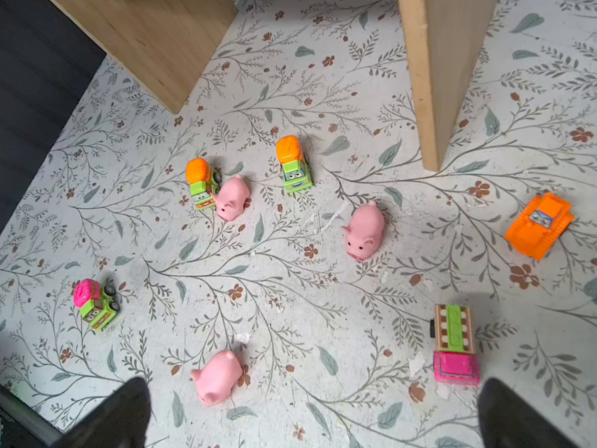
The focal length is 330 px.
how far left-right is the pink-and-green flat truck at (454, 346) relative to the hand Something like 9.6 centimeters right.
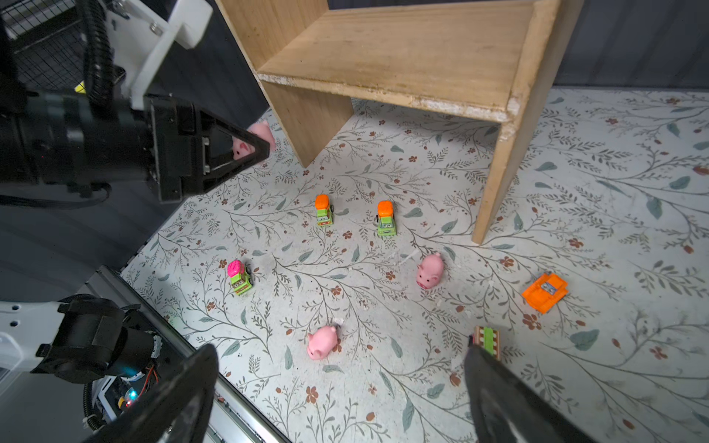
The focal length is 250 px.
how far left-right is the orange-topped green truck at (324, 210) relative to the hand Something like 2.8 centimeters left.
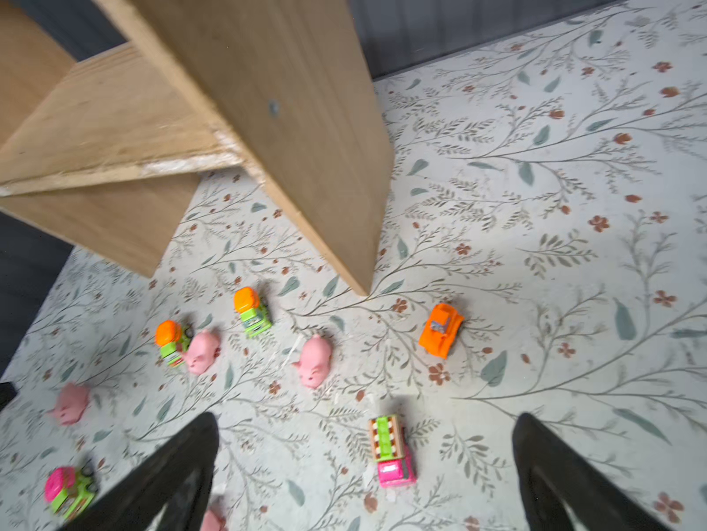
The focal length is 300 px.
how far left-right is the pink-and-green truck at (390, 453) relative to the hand Something like 2.2 centimeters right.
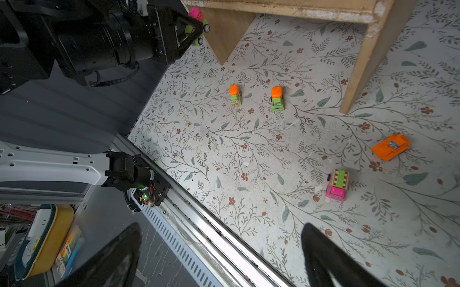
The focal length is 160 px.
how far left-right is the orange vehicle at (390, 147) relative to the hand Something like 29.1 centimeters right.
